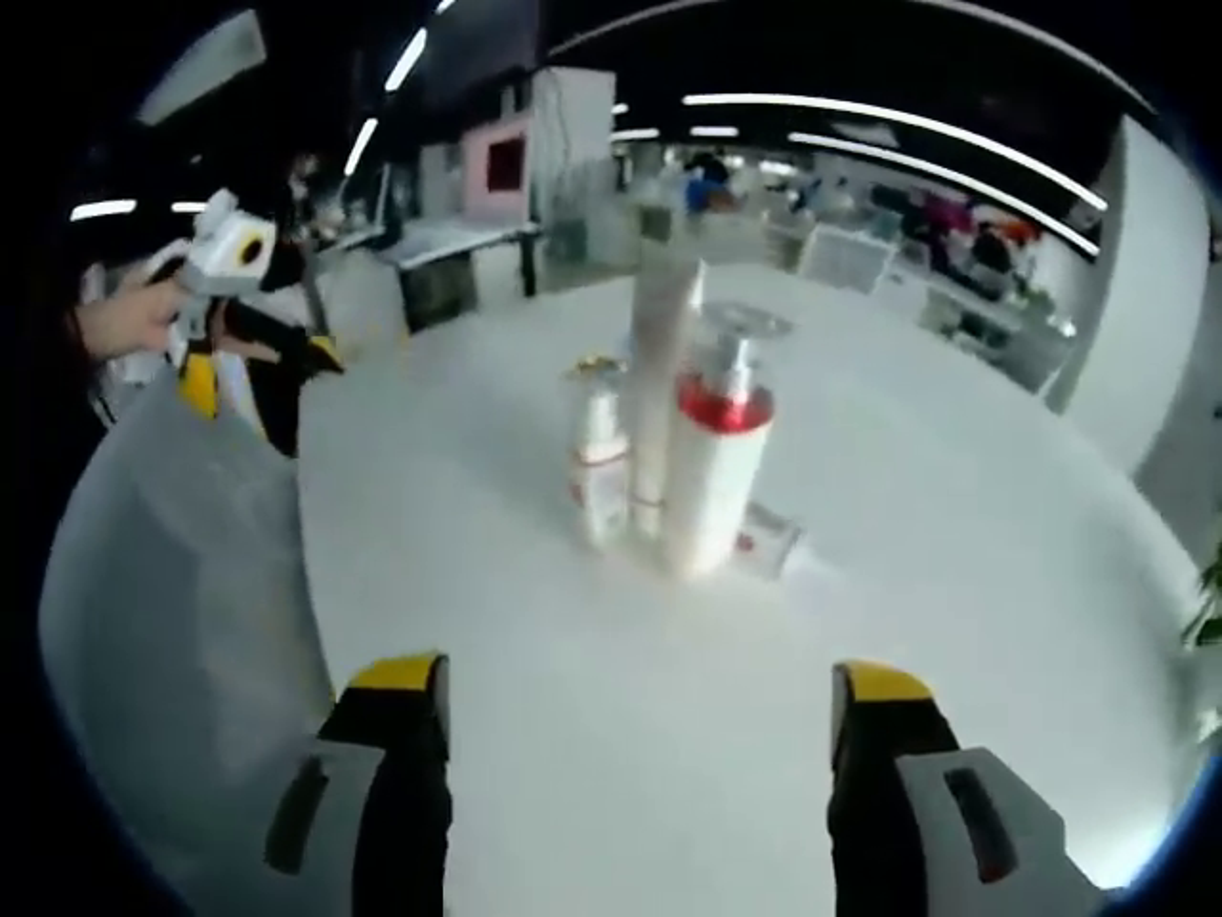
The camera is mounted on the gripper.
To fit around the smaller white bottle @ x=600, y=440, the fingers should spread 3.1 centimetres.
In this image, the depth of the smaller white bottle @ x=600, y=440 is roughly 20.7 centimetres.
